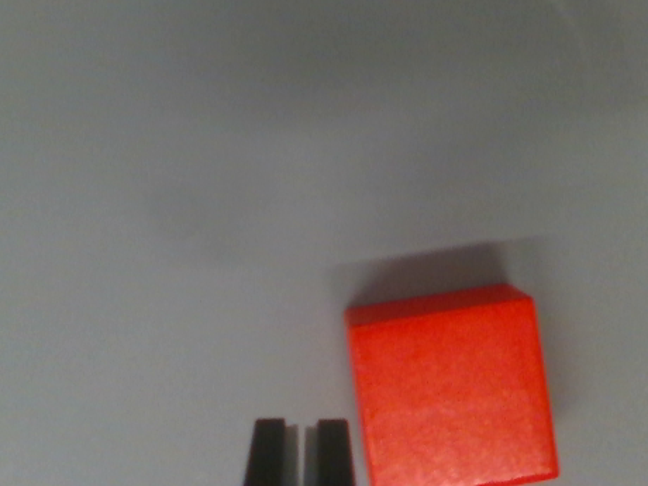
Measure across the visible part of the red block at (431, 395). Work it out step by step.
Real size ≈ 4.4 cm
Endpoints: (358, 406), (545, 379)
Apparent size = √((545 - 358)² + (406 - 379)²) = 189 px
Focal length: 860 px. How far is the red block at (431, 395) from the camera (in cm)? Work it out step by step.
Distance = focal length × real size / apparent size = 860 × 4.4 / 189 = 20.0 cm
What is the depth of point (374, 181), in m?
0.220
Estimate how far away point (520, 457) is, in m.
0.201
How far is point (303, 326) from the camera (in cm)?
22.0
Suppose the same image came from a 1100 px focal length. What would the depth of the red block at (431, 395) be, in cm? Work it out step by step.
Distance = focal length × real size / apparent size = 1100 × 4.4 / 189 = 25.6 cm
